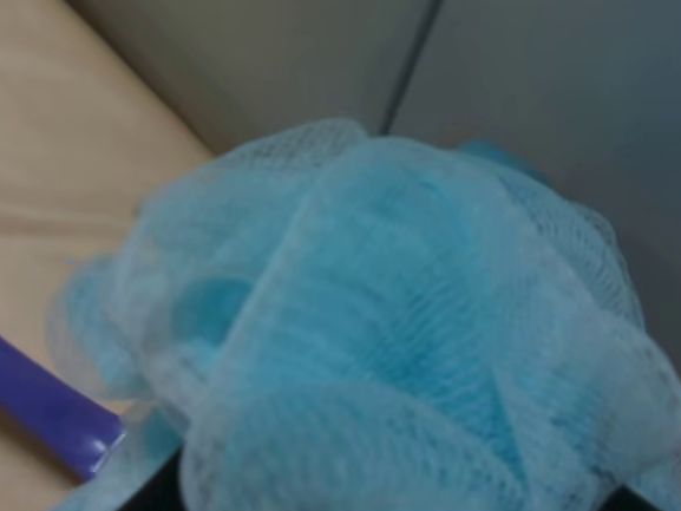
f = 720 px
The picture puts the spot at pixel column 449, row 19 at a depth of 25.4 centimeters.
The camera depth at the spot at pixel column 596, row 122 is 22.6 centimeters.
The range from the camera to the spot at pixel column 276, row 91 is 33.1 centimeters.
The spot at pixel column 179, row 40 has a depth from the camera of 35.4 centimeters.
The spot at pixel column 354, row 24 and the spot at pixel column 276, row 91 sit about 5.8 centimeters from each other.
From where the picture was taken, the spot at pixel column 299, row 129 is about 32.7 centimeters away.
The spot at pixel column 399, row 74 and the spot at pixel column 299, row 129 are 6.3 centimeters apart.
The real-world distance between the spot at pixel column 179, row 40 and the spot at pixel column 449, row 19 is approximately 15.6 centimeters.
